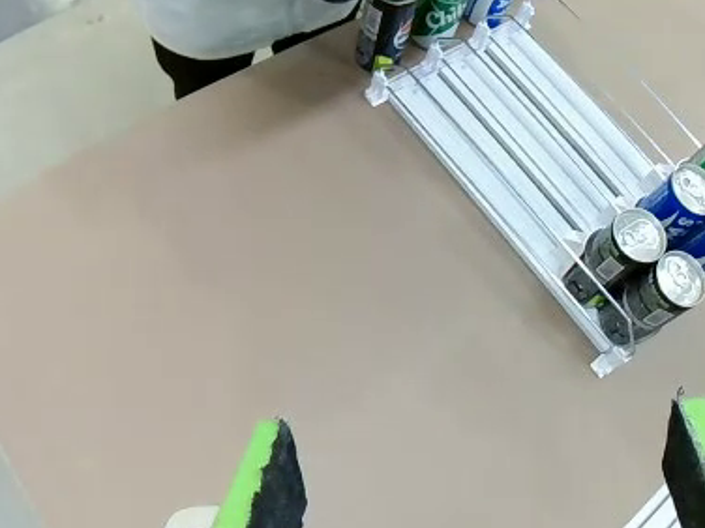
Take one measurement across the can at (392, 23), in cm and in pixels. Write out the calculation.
True size ≈ 5.1 cm
Endpoints: (362, 17), (412, 27)
Apparent size = √((412 - 362)² + (27 - 17)²) = 51 px
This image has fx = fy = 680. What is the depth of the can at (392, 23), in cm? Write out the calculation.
Depth = focal length · true size / apparent size = 680 · 5.1 / 51 = 68.0 cm
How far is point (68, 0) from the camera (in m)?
1.71
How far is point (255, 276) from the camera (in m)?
0.60
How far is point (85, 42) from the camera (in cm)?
166.7
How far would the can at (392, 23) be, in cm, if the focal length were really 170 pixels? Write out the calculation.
Depth = focal length · true size / apparent size = 170 · 5.1 / 51 = 17.0 cm
